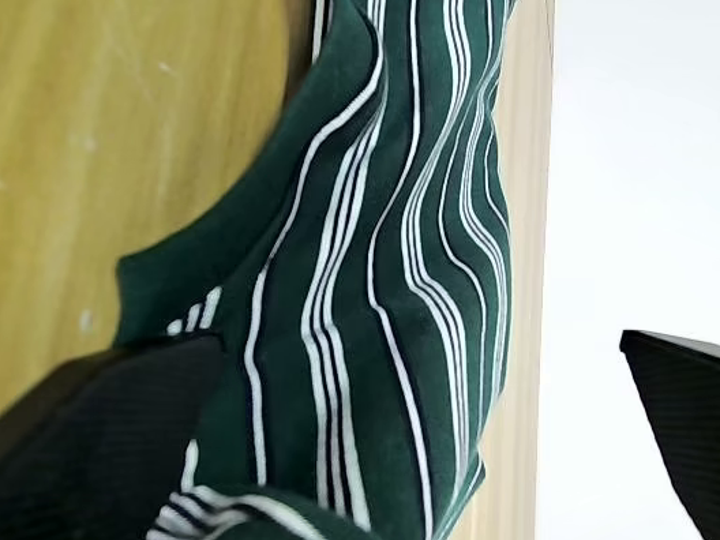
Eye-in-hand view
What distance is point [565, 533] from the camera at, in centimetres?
56.8 centimetres
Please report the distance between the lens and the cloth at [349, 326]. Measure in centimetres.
14.3 centimetres
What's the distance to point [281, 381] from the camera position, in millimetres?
124 millimetres
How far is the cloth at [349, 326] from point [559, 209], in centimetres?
63.7 centimetres
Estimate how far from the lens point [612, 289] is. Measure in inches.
24.5 inches
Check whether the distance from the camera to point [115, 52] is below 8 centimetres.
nope
